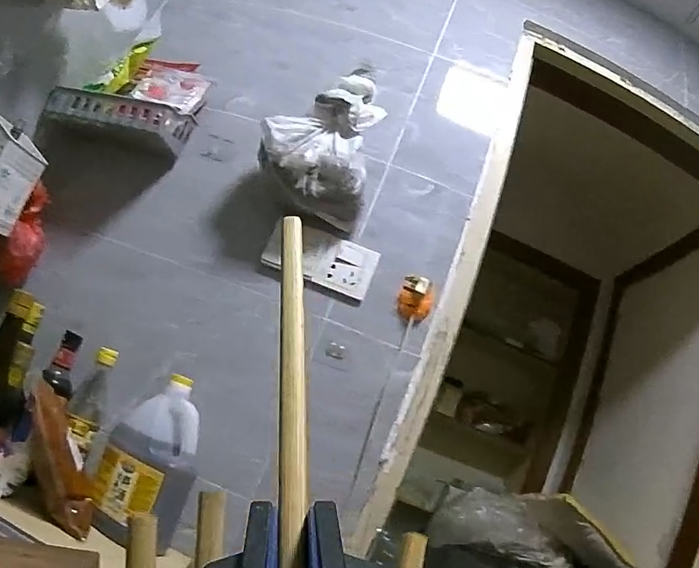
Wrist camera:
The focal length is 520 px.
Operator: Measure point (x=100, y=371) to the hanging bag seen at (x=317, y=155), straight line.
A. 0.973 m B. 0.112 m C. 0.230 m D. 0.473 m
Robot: D.
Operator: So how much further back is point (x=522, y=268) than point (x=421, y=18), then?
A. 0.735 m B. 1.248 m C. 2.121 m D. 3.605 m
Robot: B.
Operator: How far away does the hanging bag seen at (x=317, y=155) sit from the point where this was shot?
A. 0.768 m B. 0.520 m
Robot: A.
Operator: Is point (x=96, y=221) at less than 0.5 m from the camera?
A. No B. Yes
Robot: A.
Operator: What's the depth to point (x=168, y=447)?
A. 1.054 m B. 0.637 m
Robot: B.
